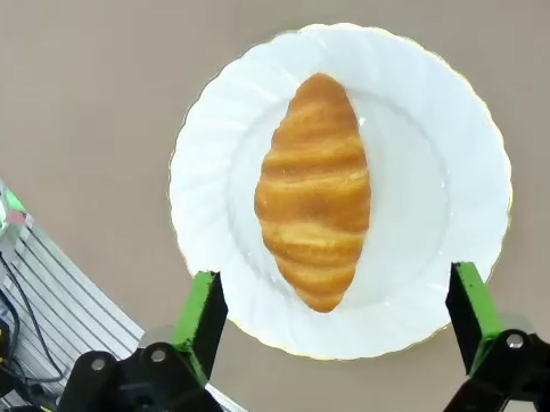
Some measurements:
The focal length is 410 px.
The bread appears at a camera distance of 9 in.
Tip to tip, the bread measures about 6 in.
